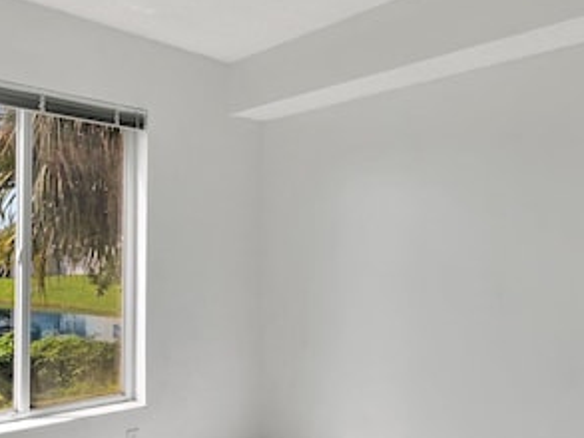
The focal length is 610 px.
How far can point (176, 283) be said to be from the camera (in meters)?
3.39

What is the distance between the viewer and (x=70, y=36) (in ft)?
9.73

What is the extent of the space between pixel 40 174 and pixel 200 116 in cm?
103

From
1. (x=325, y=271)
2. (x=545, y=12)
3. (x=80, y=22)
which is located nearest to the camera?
(x=545, y=12)

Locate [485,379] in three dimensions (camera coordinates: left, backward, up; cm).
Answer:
(-88, -295, -76)

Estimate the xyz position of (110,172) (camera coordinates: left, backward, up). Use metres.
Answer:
(1.01, -3.29, 0.26)

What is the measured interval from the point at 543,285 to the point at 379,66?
123 centimetres

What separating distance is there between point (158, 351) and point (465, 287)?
1618mm

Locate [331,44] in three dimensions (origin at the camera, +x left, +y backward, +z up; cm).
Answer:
(-18, -324, 87)

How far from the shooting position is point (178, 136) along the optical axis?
11.3 ft

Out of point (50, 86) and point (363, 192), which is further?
point (363, 192)

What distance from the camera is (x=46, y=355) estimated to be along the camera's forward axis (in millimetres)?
2926

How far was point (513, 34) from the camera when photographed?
264 centimetres

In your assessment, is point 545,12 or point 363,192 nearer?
point 545,12

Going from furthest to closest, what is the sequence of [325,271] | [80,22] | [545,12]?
[325,271] → [80,22] → [545,12]

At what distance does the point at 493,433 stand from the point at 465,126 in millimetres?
1447

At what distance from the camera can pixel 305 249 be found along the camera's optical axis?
3.70 meters

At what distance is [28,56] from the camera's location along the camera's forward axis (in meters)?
2.79

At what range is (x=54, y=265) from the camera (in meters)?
2.98

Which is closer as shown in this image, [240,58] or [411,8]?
[411,8]

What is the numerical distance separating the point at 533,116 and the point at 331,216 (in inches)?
45.1

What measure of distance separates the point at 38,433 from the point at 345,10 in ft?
8.18

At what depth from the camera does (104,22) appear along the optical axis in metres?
3.08
